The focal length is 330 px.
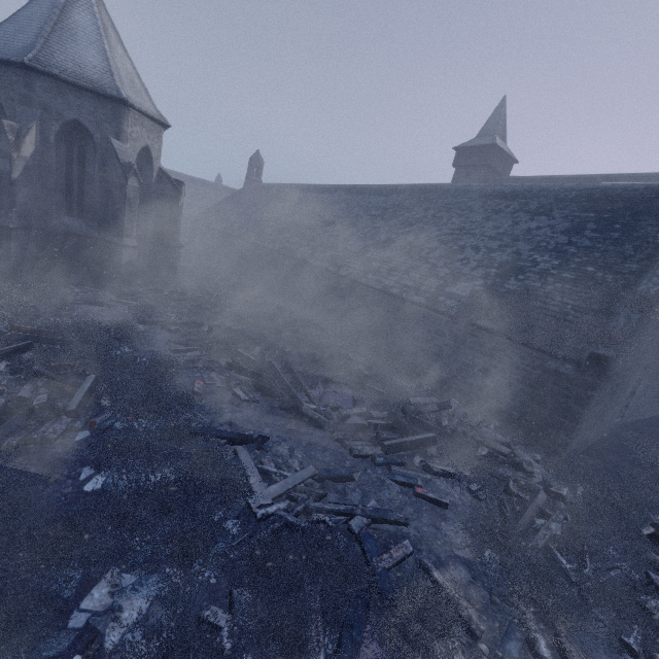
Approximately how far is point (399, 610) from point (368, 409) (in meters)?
5.02

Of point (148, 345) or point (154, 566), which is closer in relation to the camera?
point (154, 566)

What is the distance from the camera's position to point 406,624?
152 inches

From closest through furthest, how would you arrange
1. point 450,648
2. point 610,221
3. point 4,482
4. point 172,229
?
point 450,648 < point 4,482 < point 610,221 < point 172,229

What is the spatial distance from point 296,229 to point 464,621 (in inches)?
925

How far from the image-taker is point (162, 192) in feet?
52.3

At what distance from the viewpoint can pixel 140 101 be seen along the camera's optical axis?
13812 millimetres

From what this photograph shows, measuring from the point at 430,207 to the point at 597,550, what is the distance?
16443 millimetres

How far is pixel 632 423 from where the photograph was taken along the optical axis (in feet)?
45.6

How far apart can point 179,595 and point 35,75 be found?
16.1m

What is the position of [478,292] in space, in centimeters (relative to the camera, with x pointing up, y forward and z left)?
(124, 1121, -506)

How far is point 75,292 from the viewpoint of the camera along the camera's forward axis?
12.7 meters

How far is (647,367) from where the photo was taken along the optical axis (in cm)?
1262

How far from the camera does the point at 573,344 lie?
8.53 meters

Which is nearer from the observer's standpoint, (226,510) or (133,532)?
(133,532)

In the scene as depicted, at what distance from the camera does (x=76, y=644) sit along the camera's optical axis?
328 cm

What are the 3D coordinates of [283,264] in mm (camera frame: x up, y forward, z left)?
(4390, 22125, 3077)

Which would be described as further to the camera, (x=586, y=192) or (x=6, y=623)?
(x=586, y=192)

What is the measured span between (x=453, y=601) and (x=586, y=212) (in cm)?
1425

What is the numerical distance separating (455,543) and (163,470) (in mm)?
5051

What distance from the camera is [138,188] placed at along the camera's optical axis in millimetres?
13258

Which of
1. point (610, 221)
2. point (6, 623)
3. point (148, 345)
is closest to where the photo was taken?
point (6, 623)

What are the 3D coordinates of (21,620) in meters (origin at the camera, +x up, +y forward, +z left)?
(-2.84, 3.22, 3.01)
